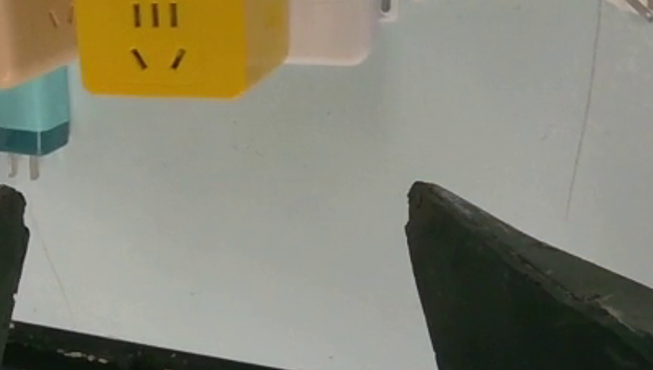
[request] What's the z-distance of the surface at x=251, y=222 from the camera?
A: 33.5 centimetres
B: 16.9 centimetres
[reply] A: 33.5 centimetres
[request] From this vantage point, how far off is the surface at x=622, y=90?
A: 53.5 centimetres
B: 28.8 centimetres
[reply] B: 28.8 centimetres
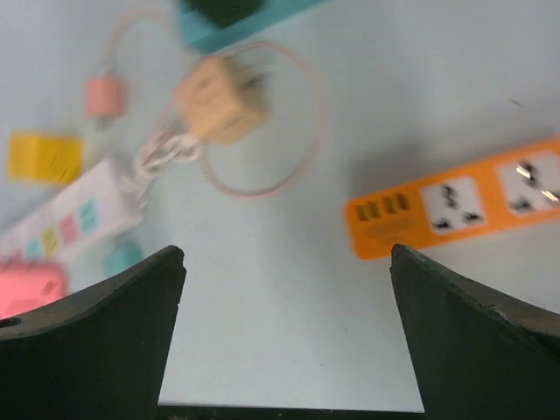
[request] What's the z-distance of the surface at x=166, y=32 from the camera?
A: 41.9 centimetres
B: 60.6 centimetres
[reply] A: 41.9 centimetres
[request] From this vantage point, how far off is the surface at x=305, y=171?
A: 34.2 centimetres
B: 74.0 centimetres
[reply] A: 34.2 centimetres
